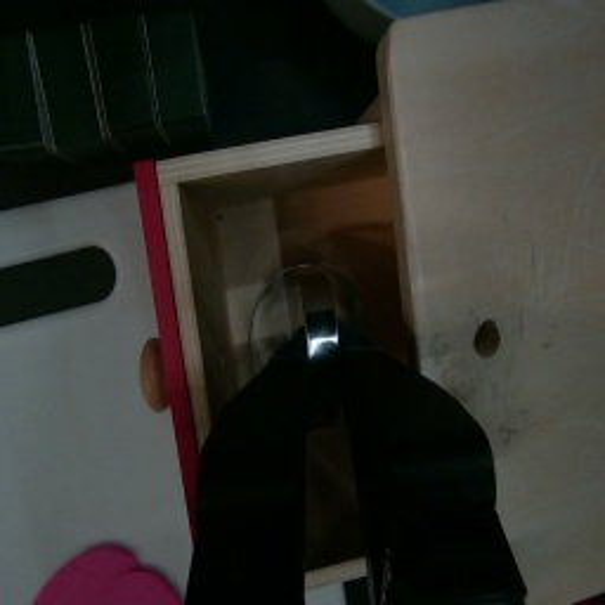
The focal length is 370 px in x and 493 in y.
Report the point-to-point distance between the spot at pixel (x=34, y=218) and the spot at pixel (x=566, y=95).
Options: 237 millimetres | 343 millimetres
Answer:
237 millimetres
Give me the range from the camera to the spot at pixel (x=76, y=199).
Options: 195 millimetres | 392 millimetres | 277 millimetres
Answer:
195 millimetres
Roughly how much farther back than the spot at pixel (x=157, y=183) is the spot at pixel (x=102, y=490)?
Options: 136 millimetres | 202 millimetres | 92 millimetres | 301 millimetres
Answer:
92 millimetres
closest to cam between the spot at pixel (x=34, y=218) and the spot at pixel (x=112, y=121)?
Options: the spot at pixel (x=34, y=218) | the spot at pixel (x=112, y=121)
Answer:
the spot at pixel (x=112, y=121)
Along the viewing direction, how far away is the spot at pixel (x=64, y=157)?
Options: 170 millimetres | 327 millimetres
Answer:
170 millimetres
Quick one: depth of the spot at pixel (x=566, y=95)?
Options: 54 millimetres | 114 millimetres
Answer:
114 millimetres
